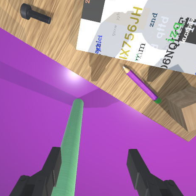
What's the straight distance from the bolt at <29, 13> over to the book at <155, 32>? Report lengths in cm. Number only.
18.3
What's the straight distance from the cube at <193, 108> over to the pencil at <142, 85>? Report lengths in cm. Number only.
7.9
What's the straight distance from the surface at <192, 65> over to the surface at <3, 178>? Report lengths in cm. Number only.
196.0
What's the straight distance from the surface at <29, 121> over to the surface at <112, 169>? Report lengths in cm. Number only.
99.1
What's the straight distance from the surface at <145, 151> over to the surface at <136, 193>? Report lengths in cm. Number only.
62.5
which is nearer, the cube at <193, 108> or the bolt at <29, 13>
bolt
What depth does the camera see the pencil at <142, 85> at? Report lengths in cm. Number only.
23.6
